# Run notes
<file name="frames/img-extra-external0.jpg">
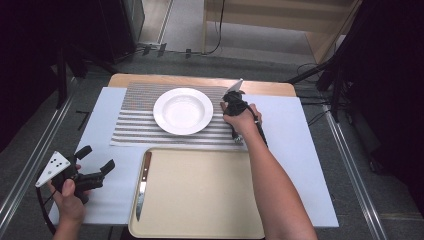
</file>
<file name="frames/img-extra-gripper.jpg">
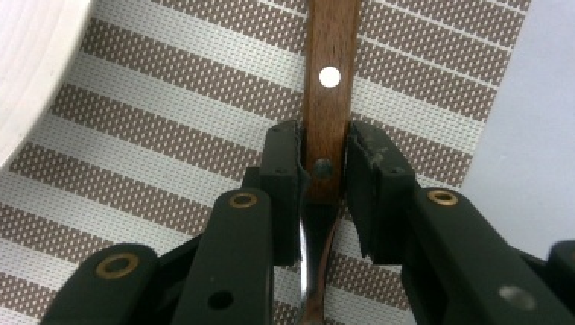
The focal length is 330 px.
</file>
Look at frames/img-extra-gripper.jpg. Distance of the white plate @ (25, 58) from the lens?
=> 3.0 inches
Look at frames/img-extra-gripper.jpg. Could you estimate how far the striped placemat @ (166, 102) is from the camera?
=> 4.3 inches
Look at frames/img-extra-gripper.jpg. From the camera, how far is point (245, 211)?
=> 2.6 inches
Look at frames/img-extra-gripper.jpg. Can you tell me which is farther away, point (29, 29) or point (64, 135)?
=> point (64, 135)
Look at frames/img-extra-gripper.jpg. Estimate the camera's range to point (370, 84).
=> 4.2 inches
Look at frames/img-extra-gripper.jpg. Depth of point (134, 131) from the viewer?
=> 4.4 inches
